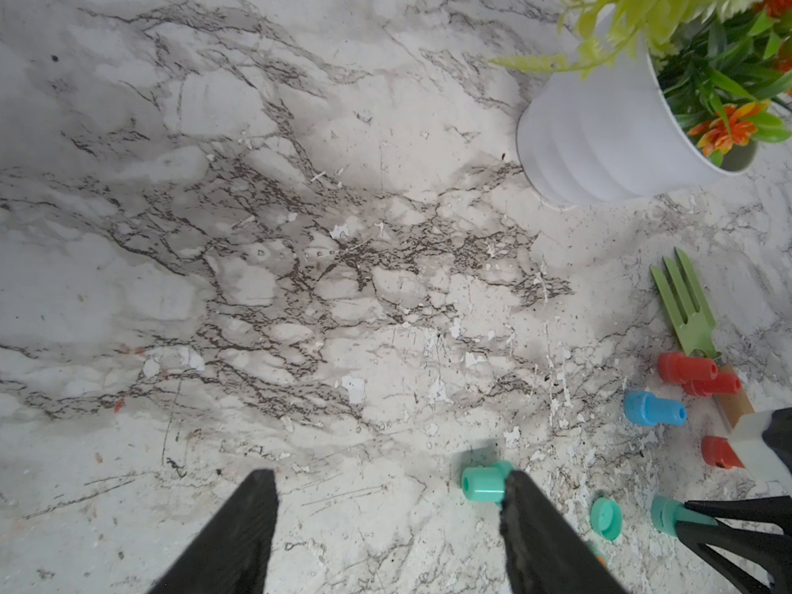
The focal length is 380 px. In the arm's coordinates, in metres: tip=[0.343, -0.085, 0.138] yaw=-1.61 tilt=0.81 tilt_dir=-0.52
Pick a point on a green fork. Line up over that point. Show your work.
Green fork: at (685, 306)
Spot straight below the gripper: (282, 421)
Offset right in the picture ≈ 0.391 m
Offset up in the picture ≈ 0.081 m
Picture right, in the arm's axes = (cos(yaw), sin(yaw)) = (cos(-1.61), sin(-1.61)) = (-0.039, -0.999)
Picture up, in the arm's axes = (-sin(yaw), cos(yaw)) = (0.999, -0.039)
Move = offset right × picture right + offset up × picture up = 0.391 × (-0.039, -0.999) + 0.081 × (0.999, -0.039) = (0.066, -0.394) m
Goal = tip + move = (0.343, -0.085) + (0.066, -0.394) = (0.409, -0.479) m
Distance to move = √(0.066² + (-0.394)²) = 0.399 m
Lined up already (within 0.02 m)? 0.399 ≥ 0.02, so no
